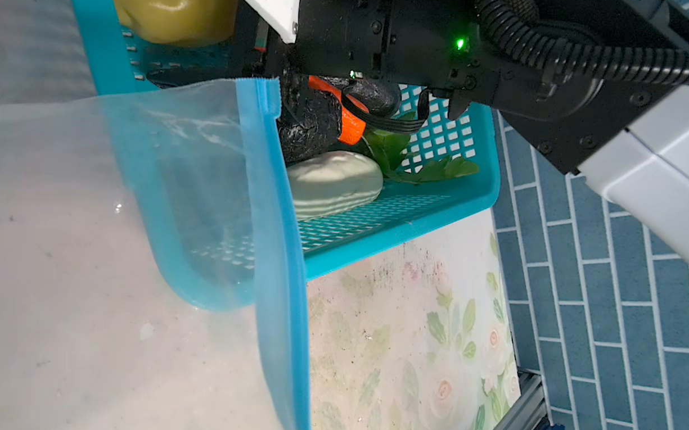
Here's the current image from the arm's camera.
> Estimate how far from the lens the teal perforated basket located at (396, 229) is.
~28.3 cm
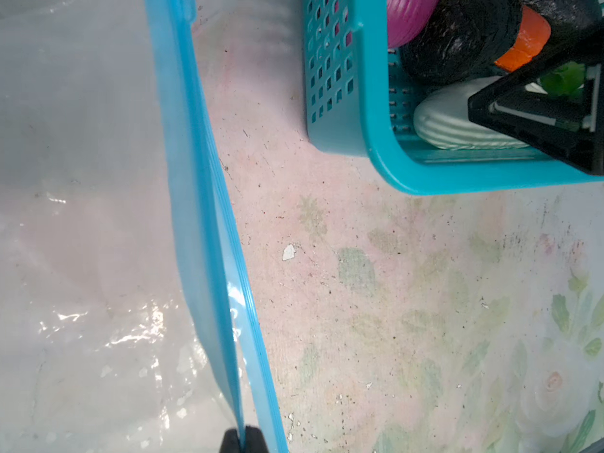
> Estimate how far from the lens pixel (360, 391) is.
~28.6 cm
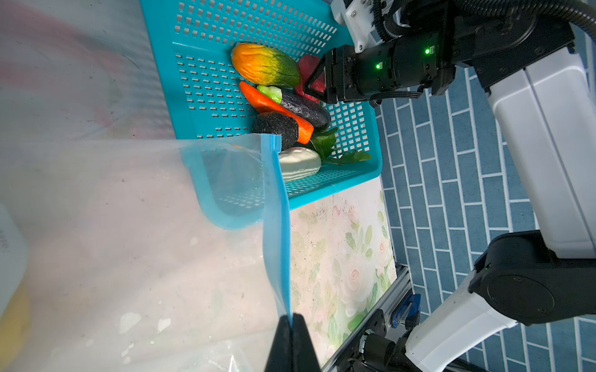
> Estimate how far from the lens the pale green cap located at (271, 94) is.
~31.9 cm
